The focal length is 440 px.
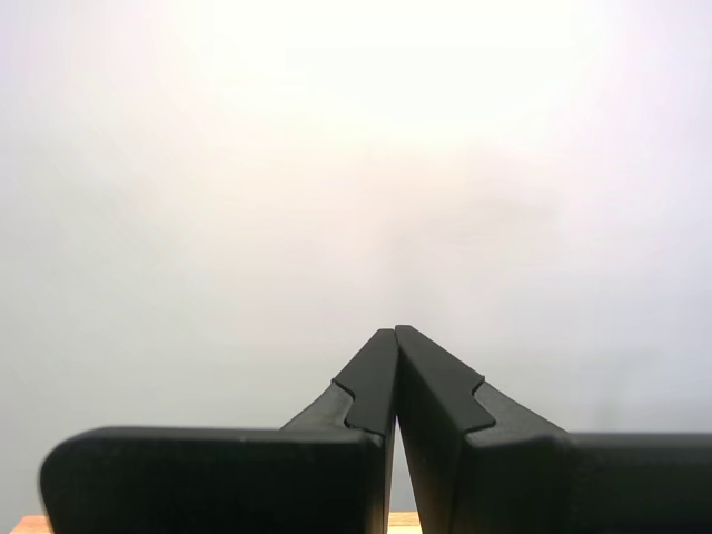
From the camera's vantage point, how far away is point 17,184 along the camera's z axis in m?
0.829

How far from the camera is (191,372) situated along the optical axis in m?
0.932

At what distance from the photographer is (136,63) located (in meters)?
0.794

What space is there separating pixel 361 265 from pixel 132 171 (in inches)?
18.85

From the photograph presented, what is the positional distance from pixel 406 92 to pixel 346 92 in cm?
11.4

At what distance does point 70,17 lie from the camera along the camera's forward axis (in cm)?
77.2

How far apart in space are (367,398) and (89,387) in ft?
3.477

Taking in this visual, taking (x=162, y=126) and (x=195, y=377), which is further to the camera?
(x=195, y=377)

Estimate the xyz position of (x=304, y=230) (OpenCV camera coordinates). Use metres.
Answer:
(-0.097, -0.070, 0.877)

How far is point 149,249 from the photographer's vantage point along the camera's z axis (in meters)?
0.870

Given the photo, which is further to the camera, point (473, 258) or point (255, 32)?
point (473, 258)

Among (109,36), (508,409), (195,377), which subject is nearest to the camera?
(508,409)

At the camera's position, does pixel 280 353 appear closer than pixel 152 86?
No

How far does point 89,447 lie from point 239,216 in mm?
862

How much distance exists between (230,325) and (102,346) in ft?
0.896

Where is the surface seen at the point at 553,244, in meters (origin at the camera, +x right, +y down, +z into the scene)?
(0.416, -0.045, 0.903)

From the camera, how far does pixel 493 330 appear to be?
0.942 m

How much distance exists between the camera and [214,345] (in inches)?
36.27

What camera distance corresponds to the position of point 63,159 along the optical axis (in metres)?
0.824

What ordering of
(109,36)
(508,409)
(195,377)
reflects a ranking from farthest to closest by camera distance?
(195,377) > (109,36) > (508,409)

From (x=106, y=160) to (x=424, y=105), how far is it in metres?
0.616

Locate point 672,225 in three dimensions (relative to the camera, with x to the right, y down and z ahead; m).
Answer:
(0.667, -0.085, 0.903)

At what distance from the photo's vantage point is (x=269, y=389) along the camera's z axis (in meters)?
0.949
